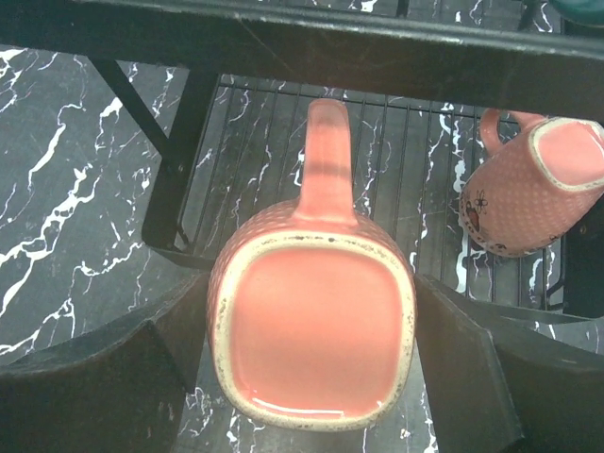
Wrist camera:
### Between the surface at (x=405, y=342) and the surface at (x=225, y=430), what's closest to the camera? Answer in a sentence.
I'd say the surface at (x=405, y=342).

### Which is the far one, the surface at (x=532, y=201) or the surface at (x=484, y=394)? Answer in a sentence.
The surface at (x=532, y=201) is further.

### In terms of distance to the camera, which is greater: the surface at (x=108, y=224) or the surface at (x=274, y=377)? Tell me briefly.
The surface at (x=108, y=224), by depth.

### Work out how far the surface at (x=572, y=277) is from the camera's viewpoint. I need it in mm. Answer in a sentence.
The depth is 260 mm.

